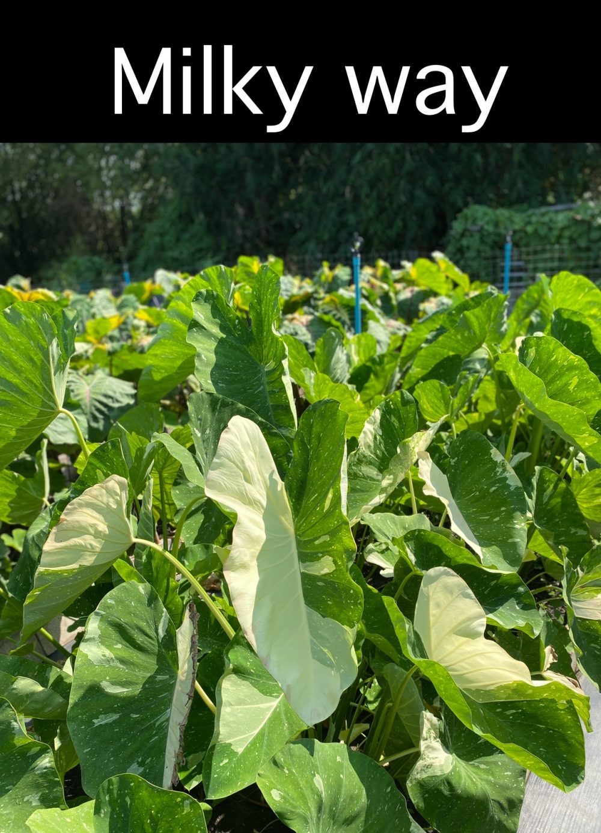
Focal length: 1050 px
est. distance the white-speckled leaf seen at x=292, y=556 to the leaf stem seen at x=192, y=583: 0.14 m
the leaf stem seen at x=192, y=583 depth (from camera): 1.37 m
depth of the white-speckled leaf seen at x=292, y=556: 1.33 m
sensor-to-pixel x=307, y=584 distance: 1.32 m
pixel x=111, y=645 to pixel x=565, y=387 straight line: 0.79 m
